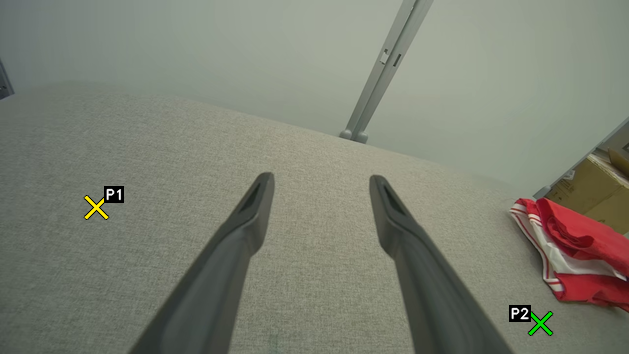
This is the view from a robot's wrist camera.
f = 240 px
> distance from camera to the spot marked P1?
About 20 centimeters.
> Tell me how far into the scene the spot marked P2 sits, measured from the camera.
About 26 centimeters.
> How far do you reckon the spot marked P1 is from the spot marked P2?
About 47 centimeters.
